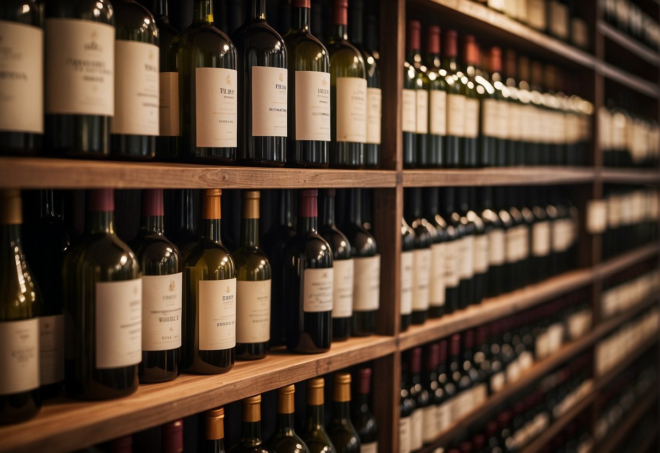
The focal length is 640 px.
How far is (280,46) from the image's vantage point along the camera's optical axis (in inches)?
46.9

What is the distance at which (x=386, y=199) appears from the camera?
5.08 ft

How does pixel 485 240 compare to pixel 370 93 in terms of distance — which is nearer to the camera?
pixel 370 93

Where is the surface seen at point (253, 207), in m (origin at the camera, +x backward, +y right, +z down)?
(-1.25, -0.15, -0.04)

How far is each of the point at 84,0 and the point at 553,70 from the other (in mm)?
2020

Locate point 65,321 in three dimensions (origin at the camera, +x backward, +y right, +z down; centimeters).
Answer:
(-98, -41, 15)

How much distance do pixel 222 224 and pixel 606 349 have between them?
228cm

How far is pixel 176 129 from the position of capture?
1.11m

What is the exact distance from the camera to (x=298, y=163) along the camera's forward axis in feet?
4.24

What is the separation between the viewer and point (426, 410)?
177 cm

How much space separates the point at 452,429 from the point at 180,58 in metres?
1.28

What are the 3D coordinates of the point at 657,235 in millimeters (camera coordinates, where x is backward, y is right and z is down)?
(-3744, 1907, 52)

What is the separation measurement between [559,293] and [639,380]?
5.56 feet

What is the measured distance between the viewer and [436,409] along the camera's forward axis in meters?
1.80

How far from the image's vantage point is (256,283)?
4.06ft

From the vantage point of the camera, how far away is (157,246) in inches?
42.4

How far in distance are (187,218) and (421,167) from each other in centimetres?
68

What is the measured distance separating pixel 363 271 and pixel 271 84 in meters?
0.52

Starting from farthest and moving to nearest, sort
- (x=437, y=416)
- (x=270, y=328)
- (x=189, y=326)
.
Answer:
(x=437, y=416) → (x=270, y=328) → (x=189, y=326)

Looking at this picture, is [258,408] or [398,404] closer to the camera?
[258,408]

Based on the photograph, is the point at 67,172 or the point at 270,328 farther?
the point at 270,328

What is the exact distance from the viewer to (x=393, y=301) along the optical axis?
5.12ft

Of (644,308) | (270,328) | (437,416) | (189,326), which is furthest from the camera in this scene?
(644,308)
